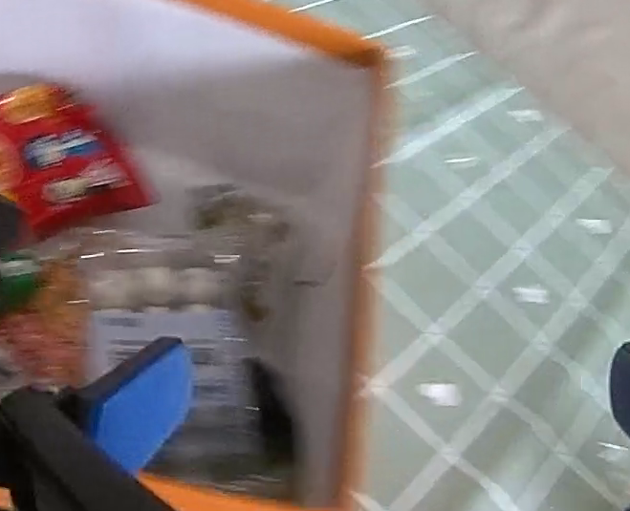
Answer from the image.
Q: Which has the larger distance to the camera, point (519, 206) or point (157, 161)?
A: Point (519, 206)
Q: Which has the larger distance to the camera, point (595, 149) or point (368, 491)?
A: Point (595, 149)
Q: Which has the larger distance to the camera, point (86, 340) or point (561, 89)?
A: Point (561, 89)
Q: Point (157, 161) from point (519, 206), distance? Measure in centimetres.
A: Approximately 23.3 cm
Q: Say the depth of point (380, 473). Measure in centimetres.
A: Approximately 31.5 cm
